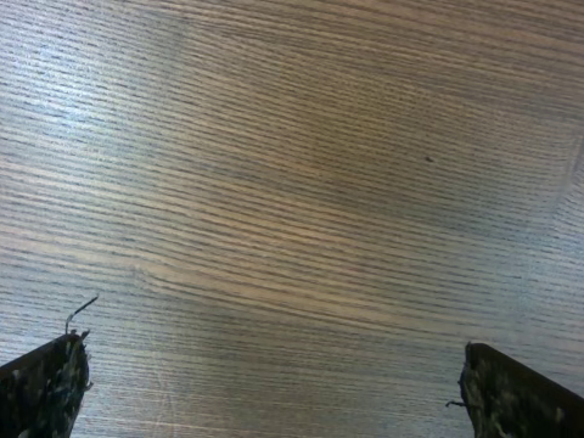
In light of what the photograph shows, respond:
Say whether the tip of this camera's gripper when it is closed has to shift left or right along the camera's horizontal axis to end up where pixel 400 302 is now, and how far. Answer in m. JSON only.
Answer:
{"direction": "right", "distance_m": 0.049}

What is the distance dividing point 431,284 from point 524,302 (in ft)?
0.147

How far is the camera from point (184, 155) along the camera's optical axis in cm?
14.8

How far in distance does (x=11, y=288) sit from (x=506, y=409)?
6.53 inches

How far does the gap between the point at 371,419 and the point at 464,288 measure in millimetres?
70

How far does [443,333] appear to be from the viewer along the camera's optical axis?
0.565 ft

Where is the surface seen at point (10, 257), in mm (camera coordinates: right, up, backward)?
(-107, -15, -146)

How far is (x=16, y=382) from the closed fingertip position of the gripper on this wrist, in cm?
5.3

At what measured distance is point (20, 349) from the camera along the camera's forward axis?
151mm

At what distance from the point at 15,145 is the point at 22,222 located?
0.093 ft

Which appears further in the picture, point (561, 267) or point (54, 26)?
point (561, 267)

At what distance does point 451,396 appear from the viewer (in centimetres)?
17.7

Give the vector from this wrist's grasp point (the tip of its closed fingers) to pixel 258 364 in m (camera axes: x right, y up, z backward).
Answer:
(-0.010, -0.027, -0.069)

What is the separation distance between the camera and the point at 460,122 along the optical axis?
0.159m

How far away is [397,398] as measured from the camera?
6.86 inches

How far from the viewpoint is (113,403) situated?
15.9cm

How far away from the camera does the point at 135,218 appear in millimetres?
149

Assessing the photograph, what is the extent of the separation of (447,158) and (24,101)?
16.1 centimetres

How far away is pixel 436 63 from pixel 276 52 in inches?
2.45

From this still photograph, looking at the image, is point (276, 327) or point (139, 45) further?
point (276, 327)

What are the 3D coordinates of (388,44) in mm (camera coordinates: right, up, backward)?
(37, 67, -151)

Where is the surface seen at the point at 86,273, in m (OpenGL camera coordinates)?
(-0.079, -0.021, -0.150)

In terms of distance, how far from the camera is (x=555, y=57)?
160 mm

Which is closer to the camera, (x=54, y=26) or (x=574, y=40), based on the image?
(x=54, y=26)

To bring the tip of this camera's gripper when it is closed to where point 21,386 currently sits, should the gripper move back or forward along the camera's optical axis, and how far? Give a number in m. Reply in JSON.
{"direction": "back", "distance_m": 0.026}
